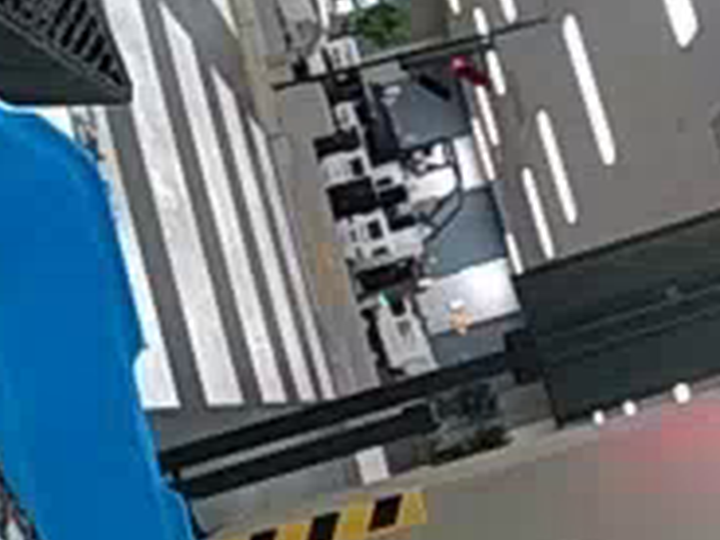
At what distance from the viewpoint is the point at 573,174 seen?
7.430 m

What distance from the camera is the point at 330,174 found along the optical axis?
28.028 feet

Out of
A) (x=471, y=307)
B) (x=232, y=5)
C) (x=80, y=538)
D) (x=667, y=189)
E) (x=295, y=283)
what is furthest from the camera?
(x=471, y=307)

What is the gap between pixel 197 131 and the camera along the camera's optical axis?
4.565 meters

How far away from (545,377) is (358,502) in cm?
98.1

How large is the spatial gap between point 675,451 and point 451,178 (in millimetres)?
6318

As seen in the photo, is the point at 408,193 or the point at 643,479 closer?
the point at 643,479

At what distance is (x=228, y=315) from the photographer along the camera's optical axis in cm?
412.4

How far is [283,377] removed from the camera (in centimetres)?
490.2

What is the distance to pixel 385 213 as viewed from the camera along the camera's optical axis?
28.123 feet

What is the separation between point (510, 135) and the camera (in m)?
7.966

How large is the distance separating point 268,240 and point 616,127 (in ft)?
9.342

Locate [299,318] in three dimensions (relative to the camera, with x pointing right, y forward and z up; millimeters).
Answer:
(-412, 6045, -350)

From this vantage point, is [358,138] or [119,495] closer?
[119,495]

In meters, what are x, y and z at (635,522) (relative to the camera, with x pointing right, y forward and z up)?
(0.791, 2.327, -0.723)

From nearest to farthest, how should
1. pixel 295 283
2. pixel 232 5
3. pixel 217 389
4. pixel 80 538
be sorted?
pixel 80 538, pixel 217 389, pixel 295 283, pixel 232 5

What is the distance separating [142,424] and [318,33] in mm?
8358

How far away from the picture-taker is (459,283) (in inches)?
332.95

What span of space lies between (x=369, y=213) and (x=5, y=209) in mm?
8114

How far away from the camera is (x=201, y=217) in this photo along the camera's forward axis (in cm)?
405.3

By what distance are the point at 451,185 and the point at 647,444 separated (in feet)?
20.550

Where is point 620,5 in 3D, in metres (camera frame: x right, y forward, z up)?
(1.772, 5.748, 1.791)

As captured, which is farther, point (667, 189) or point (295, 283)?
point (295, 283)
